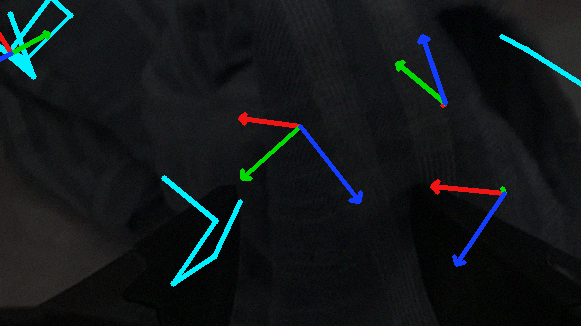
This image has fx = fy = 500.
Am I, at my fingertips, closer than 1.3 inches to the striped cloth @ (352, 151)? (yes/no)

yes

